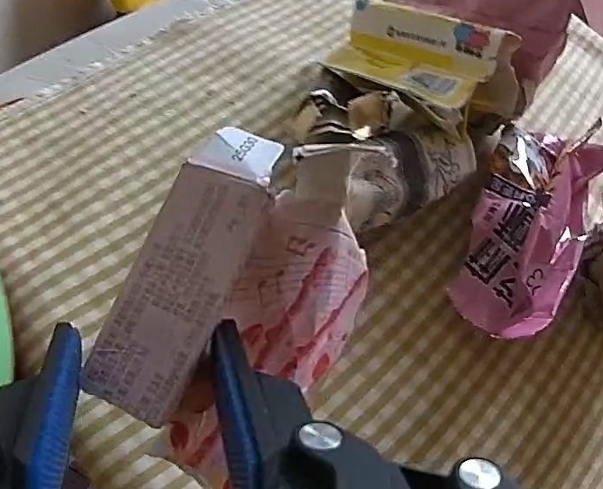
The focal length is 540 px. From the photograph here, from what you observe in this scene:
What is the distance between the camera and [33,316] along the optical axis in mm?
223

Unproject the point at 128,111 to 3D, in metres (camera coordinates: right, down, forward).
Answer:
(-0.100, -0.079, 0.298)

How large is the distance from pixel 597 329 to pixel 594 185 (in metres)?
0.11

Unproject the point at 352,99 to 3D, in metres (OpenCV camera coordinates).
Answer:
(0.027, -0.070, 0.258)

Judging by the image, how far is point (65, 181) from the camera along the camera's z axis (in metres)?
0.27

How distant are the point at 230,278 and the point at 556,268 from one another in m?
0.20

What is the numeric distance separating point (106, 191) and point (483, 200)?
0.647 feet

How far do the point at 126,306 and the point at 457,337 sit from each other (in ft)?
0.62

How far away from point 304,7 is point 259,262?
1.001 feet

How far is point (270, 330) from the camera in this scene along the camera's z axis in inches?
5.22

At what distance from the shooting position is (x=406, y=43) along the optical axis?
28.3cm

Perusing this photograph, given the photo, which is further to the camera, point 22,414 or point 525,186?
point 525,186

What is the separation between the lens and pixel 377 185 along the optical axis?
250 mm

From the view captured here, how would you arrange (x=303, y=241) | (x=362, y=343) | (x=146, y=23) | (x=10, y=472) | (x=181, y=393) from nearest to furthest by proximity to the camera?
(x=10, y=472) < (x=181, y=393) < (x=303, y=241) < (x=362, y=343) < (x=146, y=23)

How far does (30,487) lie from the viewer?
0.07 metres

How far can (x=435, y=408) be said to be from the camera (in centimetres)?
24.0

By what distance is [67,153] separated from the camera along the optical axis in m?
0.28

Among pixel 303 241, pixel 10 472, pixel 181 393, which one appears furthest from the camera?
pixel 303 241

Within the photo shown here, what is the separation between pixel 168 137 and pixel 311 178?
18.5cm

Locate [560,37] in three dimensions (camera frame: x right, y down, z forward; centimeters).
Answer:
(16.4, -11.5, 28.0)

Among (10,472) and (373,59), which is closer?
(10,472)

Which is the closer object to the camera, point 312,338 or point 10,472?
point 10,472

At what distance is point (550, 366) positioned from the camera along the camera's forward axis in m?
0.26
